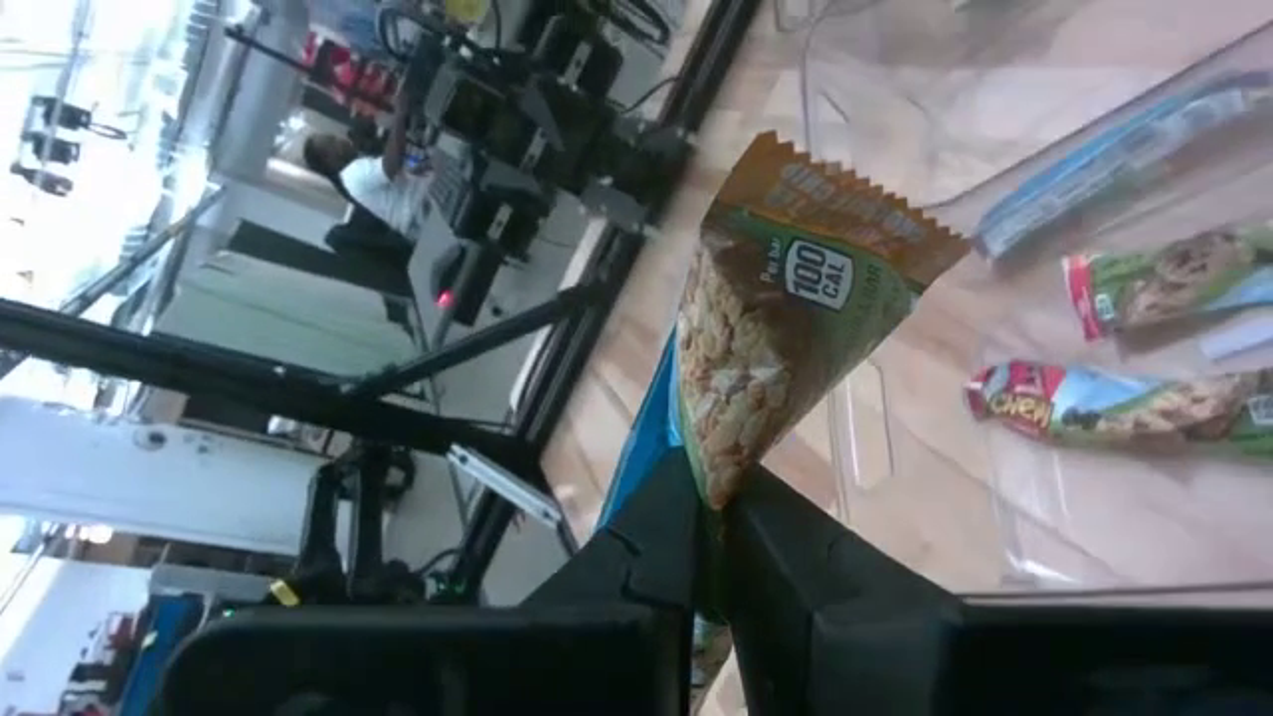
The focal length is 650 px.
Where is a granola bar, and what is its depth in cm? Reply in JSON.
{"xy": [766, 327], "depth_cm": 8.8}
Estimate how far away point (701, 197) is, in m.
0.654
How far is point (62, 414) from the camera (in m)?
3.451
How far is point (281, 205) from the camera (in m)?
3.915
